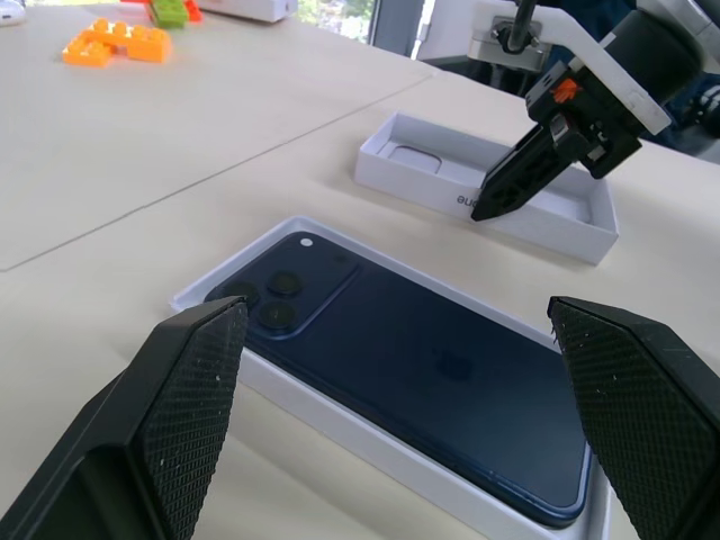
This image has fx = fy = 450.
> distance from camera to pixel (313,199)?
27.6 cm
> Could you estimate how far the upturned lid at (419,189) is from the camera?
29.3 cm
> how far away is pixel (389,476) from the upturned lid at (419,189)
19.2 cm
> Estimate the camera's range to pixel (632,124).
22.3 cm
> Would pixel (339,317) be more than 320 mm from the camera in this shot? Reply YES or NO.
NO
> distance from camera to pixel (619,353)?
7.6 cm
